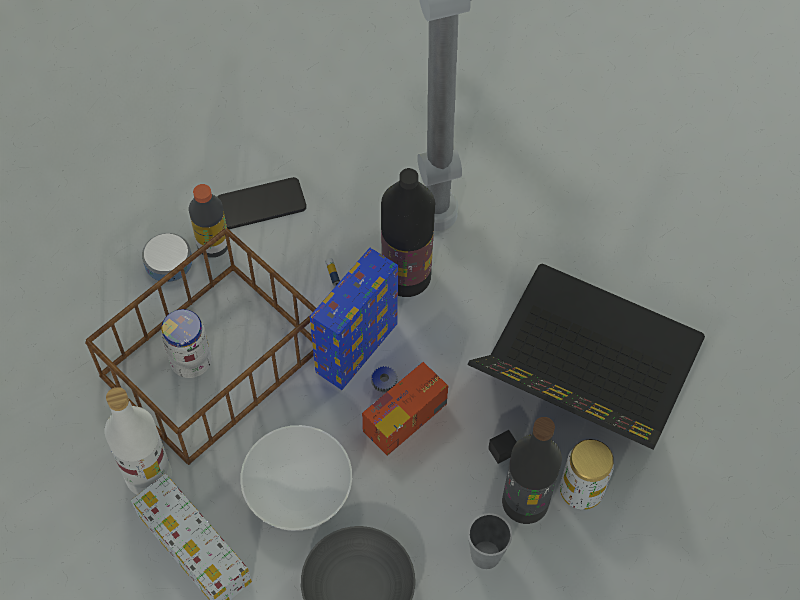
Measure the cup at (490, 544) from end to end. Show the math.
Actual size ≈ 8.7 cm
Edges: (490, 513), (490, 568)
Size in pixels = 568 - 513 = 55 px
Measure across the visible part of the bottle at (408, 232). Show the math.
Actual size ≈ 8.5 cm
Edges: (381, 232), (433, 232)
Size in pixels = 433 - 381 = 52 px
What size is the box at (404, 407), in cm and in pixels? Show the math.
Actual size ≈ 14.8 cm
Edges: (370, 438), (439, 378)
Size in pixels = √((439 - 370)² + (438 - 378)²) = 91 px
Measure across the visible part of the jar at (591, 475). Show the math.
Actual size ≈ 6.9 cm
Edges: (565, 467), (608, 481)
Size in pixels = √((608 - 565)² + (481 - 467)²) = 45 px
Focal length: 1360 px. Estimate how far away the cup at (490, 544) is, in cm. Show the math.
Distance from the camera = focal length × actual size / size in pixels = 1360 × 8.7 / 55 = 215.1 cm
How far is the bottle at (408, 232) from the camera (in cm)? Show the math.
Distance from the camera = focal length × actual size / size in pixels = 1360 × 8.5 / 52 = 222.3 cm
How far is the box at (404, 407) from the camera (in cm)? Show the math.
Distance from the camera = focal length × actual size / size in pixels = 1360 × 14.8 / 91 = 221.2 cm
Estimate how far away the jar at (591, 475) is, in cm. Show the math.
Distance from the camera = focal length × actual size / size in pixels = 1360 × 6.9 / 45 = 208.5 cm
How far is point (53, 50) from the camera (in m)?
2.640
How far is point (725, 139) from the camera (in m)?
2.550
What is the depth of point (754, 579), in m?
2.136
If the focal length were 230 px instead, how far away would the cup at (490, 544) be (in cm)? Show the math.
Distance from the camera = focal length × actual size / size in pixels = 230 × 8.7 / 55 = 36.4 cm
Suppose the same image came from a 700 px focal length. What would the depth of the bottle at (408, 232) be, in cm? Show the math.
Distance from the camera = focal length × actual size / size in pixels = 700 × 8.5 / 52 = 114.4 cm
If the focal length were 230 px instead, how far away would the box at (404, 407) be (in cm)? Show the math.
Distance from the camera = focal length × actual size / size in pixels = 230 × 14.8 / 91 = 37.4 cm
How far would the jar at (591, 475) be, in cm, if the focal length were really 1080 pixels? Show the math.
Distance from the camera = focal length × actual size / size in pixels = 1080 × 6.9 / 45 = 165.6 cm
